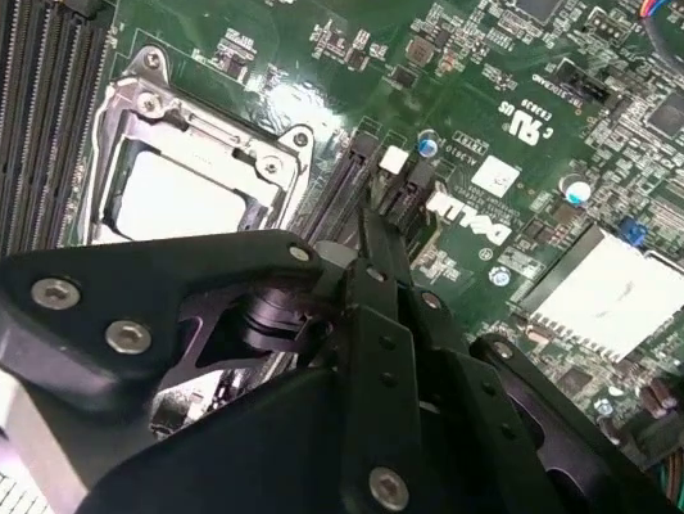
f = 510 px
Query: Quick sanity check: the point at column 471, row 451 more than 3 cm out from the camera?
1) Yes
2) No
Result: 1
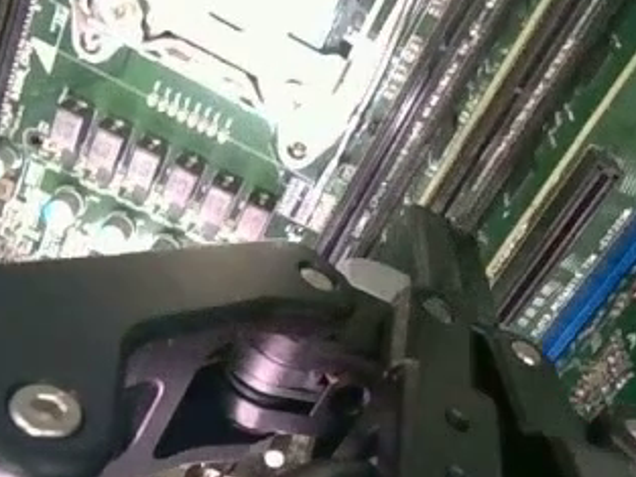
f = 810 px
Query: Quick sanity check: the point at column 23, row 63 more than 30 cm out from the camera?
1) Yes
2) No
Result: 2
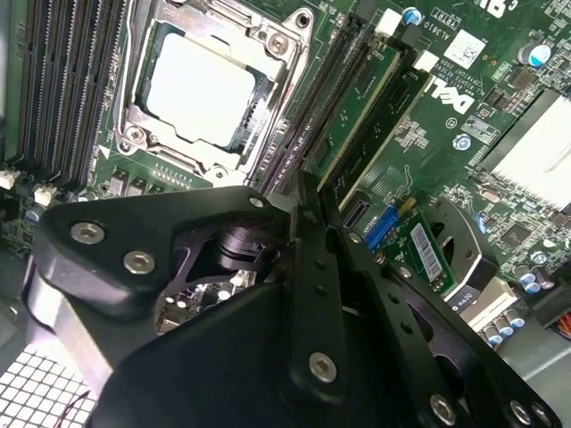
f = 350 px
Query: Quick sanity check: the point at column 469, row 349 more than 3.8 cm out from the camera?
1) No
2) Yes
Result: 2
